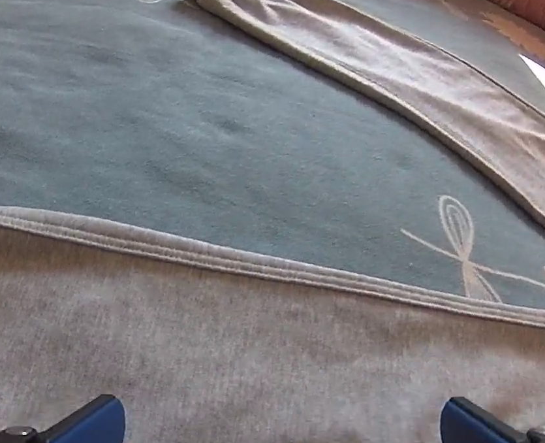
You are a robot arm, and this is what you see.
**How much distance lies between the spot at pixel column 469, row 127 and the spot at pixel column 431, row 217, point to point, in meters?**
That's roughly 0.150 m.

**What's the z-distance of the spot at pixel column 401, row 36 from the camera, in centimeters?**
Maybe 52.9 cm.

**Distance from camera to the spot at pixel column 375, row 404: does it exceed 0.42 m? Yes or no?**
No

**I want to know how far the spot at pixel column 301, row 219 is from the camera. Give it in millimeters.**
Roughly 293 mm from the viewpoint.

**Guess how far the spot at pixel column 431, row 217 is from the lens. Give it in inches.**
It's 12.6 in away.

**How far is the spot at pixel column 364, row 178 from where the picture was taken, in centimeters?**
Depth: 33.2 cm.

